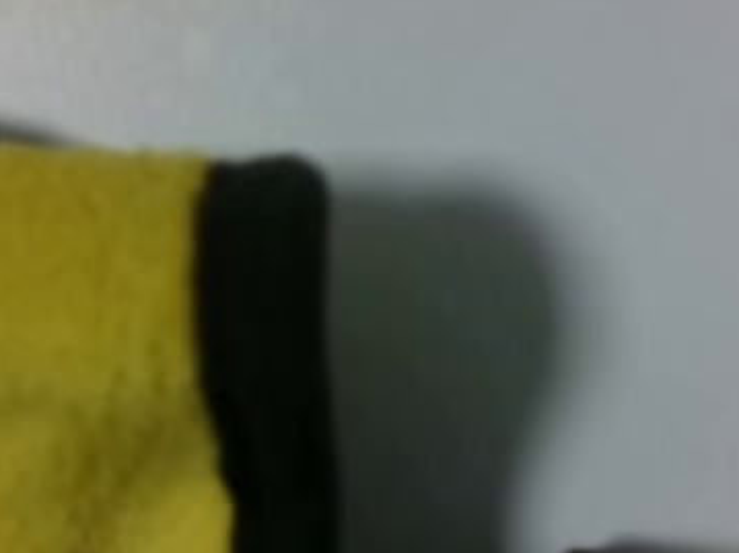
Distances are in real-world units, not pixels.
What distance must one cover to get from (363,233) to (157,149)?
0.021m

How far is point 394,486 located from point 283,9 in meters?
0.045

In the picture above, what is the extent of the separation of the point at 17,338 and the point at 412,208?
0.122 ft

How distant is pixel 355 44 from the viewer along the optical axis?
4.45 inches

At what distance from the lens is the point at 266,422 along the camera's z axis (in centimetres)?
10.3

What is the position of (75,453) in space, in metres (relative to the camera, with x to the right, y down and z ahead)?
(-0.024, 0.015, 0.102)

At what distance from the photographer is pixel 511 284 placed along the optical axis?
0.376ft

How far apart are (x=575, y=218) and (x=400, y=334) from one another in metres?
0.019

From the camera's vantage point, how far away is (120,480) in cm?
10.2

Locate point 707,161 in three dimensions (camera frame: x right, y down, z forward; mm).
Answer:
(29, -10, 112)

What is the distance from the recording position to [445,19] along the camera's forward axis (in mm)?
112

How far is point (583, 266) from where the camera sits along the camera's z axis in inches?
4.49

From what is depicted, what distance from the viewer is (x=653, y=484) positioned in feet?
0.373

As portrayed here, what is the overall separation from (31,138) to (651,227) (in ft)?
0.190

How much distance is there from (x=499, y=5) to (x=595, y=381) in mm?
34

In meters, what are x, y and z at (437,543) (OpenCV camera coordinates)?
(0.006, 0.025, 0.116)

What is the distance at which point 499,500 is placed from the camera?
0.378 ft

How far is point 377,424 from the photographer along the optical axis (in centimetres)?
11.6
